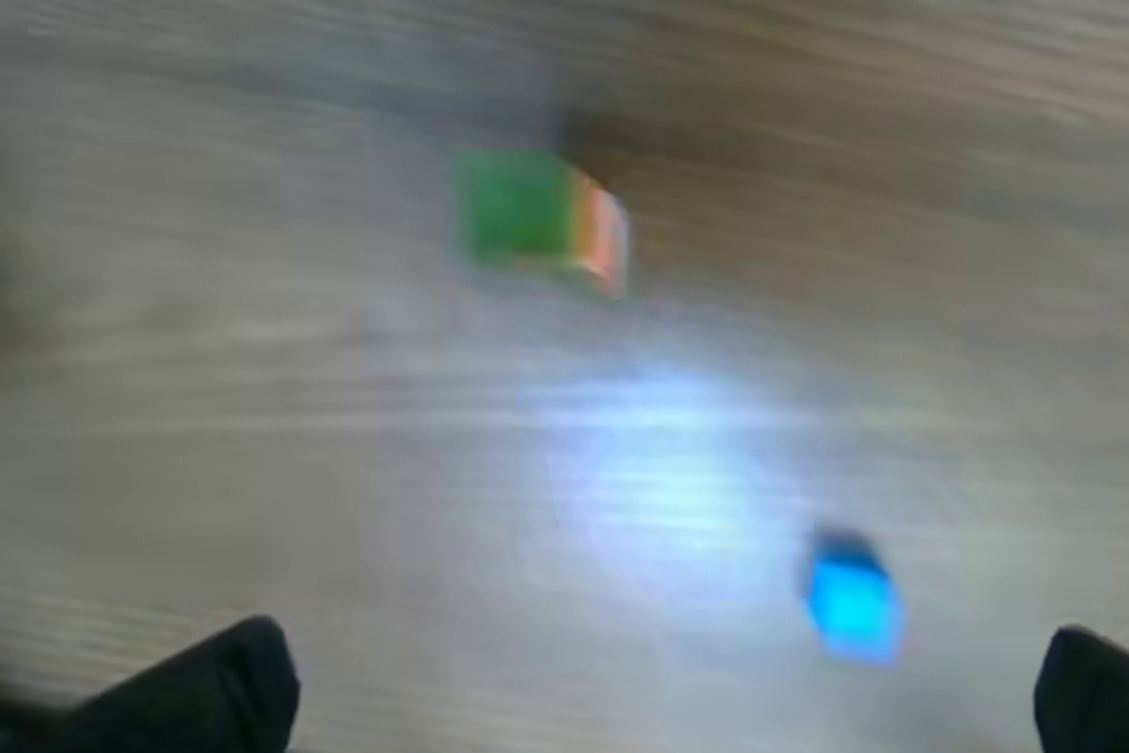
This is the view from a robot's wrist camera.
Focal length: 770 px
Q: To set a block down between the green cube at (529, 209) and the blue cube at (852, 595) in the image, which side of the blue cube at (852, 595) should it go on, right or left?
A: Left.
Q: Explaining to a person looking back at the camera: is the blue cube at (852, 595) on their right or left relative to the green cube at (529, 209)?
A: Left.
